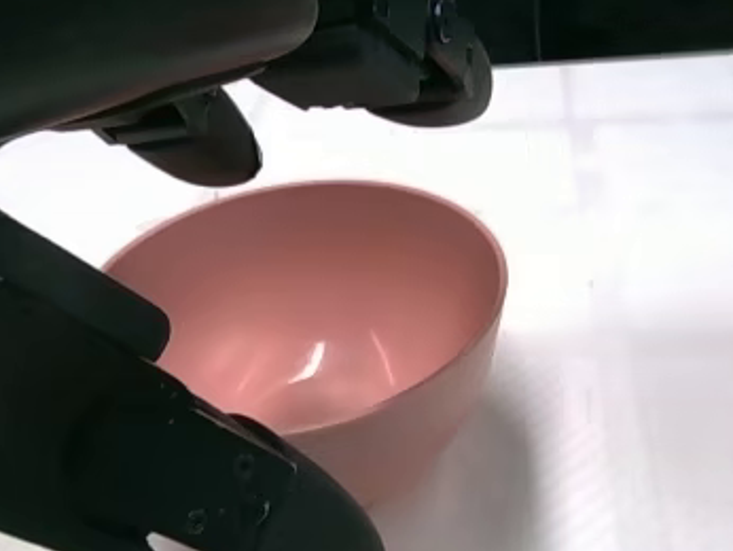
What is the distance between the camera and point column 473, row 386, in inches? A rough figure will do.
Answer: 8 inches
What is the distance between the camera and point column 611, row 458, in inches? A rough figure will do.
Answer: 9 inches
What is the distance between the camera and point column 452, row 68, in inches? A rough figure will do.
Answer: 5 inches
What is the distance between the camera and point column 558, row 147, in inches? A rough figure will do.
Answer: 16 inches
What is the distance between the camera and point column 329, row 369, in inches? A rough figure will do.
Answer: 10 inches
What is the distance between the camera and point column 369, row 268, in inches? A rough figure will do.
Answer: 10 inches
